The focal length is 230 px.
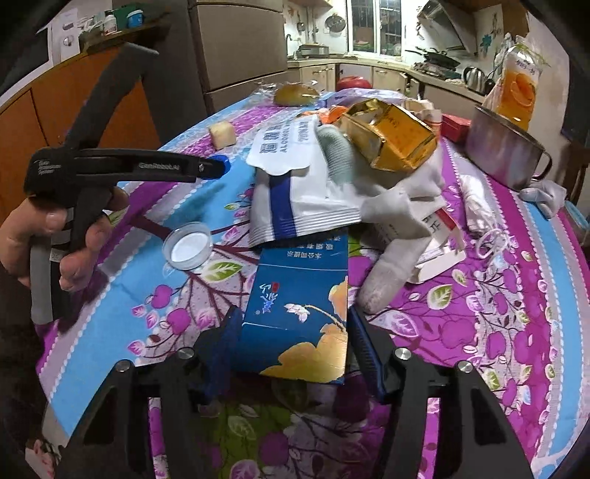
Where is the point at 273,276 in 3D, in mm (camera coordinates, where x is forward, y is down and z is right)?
(131, 14, -12)

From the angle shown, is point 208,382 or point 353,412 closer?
point 208,382

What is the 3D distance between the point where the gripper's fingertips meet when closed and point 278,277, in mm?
24

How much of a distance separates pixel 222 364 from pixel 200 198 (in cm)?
17.8

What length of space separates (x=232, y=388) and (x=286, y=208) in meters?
0.111

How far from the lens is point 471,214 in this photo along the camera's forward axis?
0.170m

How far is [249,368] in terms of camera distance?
0.317 ft

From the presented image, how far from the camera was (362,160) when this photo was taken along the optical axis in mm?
157

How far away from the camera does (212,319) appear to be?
130mm

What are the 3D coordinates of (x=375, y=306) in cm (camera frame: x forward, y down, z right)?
(12.3, 3.1, 4.7)

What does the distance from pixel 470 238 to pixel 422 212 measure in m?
0.071

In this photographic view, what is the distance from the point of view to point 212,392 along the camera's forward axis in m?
0.064

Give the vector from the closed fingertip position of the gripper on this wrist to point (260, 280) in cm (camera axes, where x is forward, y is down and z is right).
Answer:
(0.1, -2.0, -2.1)

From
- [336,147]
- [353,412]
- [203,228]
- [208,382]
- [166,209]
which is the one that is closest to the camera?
[208,382]

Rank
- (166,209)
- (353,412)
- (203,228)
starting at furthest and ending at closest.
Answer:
(166,209) → (203,228) → (353,412)

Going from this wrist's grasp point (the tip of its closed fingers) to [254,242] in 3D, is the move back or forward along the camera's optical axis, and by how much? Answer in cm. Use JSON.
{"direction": "forward", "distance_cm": 2.3}

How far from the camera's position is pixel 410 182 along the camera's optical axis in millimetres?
137

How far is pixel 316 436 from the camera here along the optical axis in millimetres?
85

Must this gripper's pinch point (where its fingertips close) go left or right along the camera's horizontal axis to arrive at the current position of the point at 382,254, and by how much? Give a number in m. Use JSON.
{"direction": "right", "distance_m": 0.057}

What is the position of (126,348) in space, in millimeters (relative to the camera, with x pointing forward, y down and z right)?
(116, 67, -117)

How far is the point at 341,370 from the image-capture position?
0.307 feet

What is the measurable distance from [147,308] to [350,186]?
17.2 centimetres

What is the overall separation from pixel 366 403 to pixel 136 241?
22.7 cm

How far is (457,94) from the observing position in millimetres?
851

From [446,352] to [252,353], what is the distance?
11.2 cm

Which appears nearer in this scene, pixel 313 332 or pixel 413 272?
pixel 313 332
